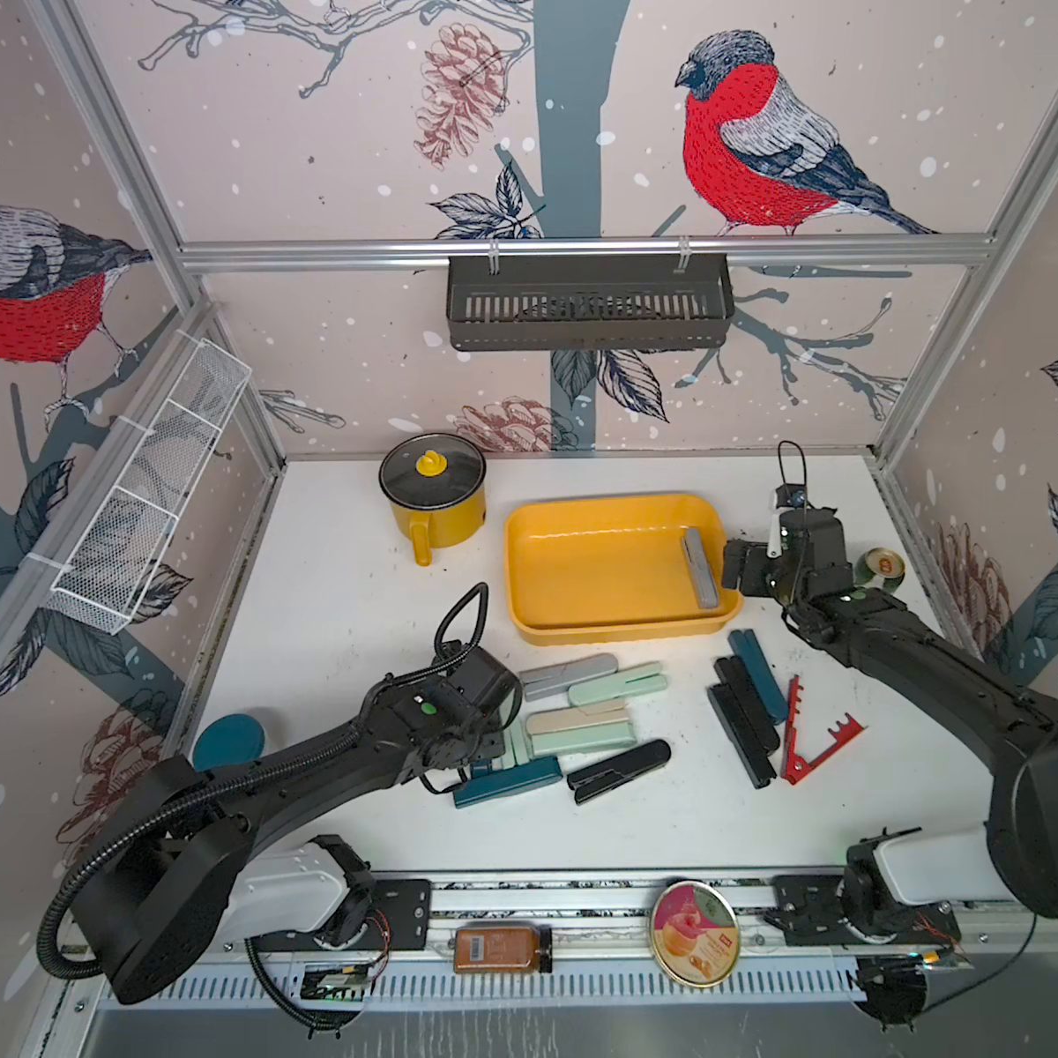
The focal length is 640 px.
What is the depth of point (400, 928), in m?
0.734
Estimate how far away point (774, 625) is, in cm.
99.3
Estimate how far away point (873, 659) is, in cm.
60.2
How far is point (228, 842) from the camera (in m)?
0.420
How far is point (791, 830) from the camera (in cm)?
82.4
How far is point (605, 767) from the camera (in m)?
0.838
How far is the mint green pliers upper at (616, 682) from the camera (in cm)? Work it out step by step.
Edge pixels: (566, 693), (666, 672)
True size ≈ 14.8 cm
Size in pixels = √((666 - 566)² + (693 - 672)²) = 102 px
Distance = focal length × true size / size in pixels = 640 × 14.8 / 102 = 92.9 cm
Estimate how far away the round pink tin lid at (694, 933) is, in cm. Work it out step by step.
Edge pixels: (649, 933), (738, 933)
True size ≈ 9.7 cm
Size in pixels = 738 - 649 = 89 px
Distance = focal length × true size / size in pixels = 640 × 9.7 / 89 = 69.8 cm
